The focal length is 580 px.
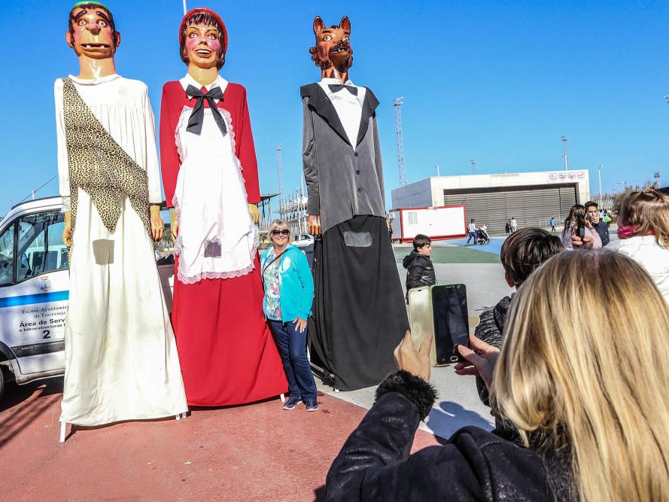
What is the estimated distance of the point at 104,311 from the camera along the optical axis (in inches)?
189

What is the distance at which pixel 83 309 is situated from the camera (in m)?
4.67

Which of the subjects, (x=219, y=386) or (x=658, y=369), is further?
(x=219, y=386)

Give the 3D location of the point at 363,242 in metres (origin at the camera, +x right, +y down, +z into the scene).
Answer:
(0.28, -0.08, 5.68)

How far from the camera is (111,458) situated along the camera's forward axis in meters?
4.20

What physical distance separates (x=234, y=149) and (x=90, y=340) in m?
2.02

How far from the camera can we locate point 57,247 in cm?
584

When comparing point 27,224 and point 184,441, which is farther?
point 27,224

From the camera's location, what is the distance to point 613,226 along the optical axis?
3434 cm

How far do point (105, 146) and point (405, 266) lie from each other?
345 centimetres

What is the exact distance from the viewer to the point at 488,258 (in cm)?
1977

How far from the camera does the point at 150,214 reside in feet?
16.4

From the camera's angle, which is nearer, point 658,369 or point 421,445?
point 658,369

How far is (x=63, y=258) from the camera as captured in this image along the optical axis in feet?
19.2

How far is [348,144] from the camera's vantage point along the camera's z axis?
18.4 feet

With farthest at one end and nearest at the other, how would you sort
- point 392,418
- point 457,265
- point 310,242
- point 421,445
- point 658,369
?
1. point 310,242
2. point 457,265
3. point 421,445
4. point 392,418
5. point 658,369

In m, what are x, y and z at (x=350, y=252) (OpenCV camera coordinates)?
(0.16, 0.02, 5.63)

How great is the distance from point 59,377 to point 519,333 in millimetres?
7202

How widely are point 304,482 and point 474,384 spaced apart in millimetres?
2465

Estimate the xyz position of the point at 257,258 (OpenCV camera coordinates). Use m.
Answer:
(-0.71, 0.07, 5.36)

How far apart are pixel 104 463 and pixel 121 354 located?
101 cm

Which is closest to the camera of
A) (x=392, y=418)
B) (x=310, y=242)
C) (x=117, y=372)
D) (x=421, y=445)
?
(x=392, y=418)

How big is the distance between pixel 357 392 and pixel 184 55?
3.52 meters
